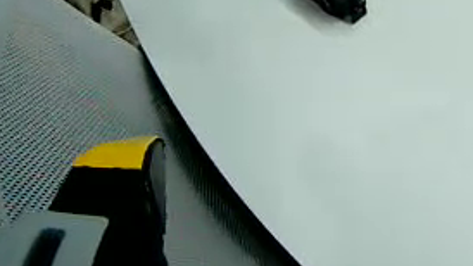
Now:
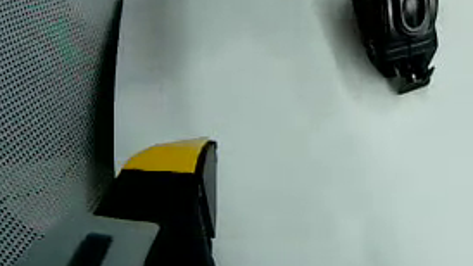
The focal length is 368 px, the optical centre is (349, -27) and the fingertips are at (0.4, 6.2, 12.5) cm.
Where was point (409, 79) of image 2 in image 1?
[354, 12]
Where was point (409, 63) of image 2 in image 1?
[351, 1]
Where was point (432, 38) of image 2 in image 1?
out of view
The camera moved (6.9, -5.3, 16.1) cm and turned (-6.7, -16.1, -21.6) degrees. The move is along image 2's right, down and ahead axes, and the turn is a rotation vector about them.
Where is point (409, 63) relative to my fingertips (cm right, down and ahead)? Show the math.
Match in image 1: (351, 1)
Lens distortion: small
Without the rotation = (351, 1) rotated by (6.7, 16.1, 21.6) degrees = (452, -22)
Shift in y = -22 - 63 = -85 px
Pixels from centre = -22 - (-27) = 5 px
Depth = (focal length * move down - pixels from centre * move ahead) / shift = (368 * (-5.3) - 5 * 16.1) / (-85) = (-1950.4 - 80.5) / (-85) = -2030.9 / (-85) = 23.9 cm
Right of the camera ~ 4.1 cm
Down from the camera ~ 6.0 cm
Offset = (right, down, depth) - fingertips = (4.1, 6.0, 23.9) - (0.4, 6.2, 12.5) = (3.7, -0.2, 11.4) cm
If I closed now, would that point be between the fingertips? no
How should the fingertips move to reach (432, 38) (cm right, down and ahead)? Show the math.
Match in image 1: out of view, so can't triangulate
Estimated depth ~ 22.8 cm
Right of the camera ~ 5.3 cm
Down from the camera ~ 4.2 cm
Offset = (right, down, depth) - fingertips = (5.3, 4.2, 22.8) - (0.4, 6.2, 12.5) = (4.9, -2.0, 10.3) cm
If I closed now, would that point be between the fingertips? no
